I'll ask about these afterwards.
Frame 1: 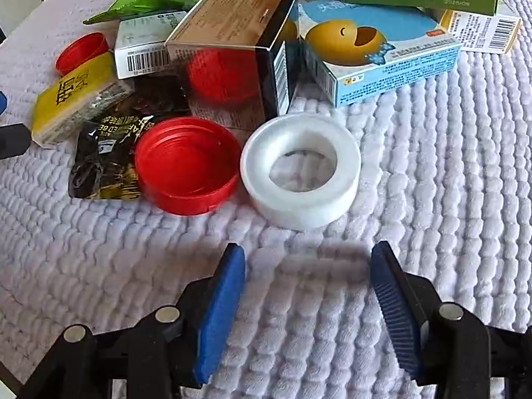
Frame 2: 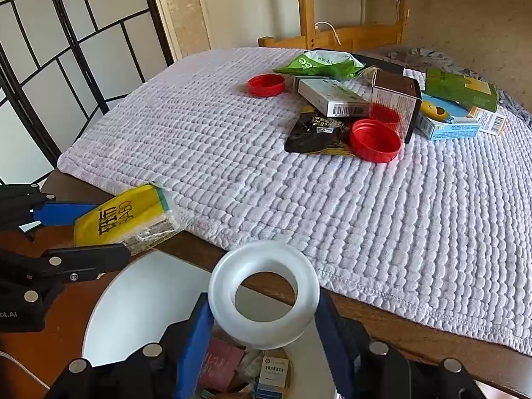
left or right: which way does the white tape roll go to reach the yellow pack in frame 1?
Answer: left
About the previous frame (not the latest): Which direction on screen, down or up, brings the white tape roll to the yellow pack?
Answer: up
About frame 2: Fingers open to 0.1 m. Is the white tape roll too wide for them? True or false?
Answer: False.
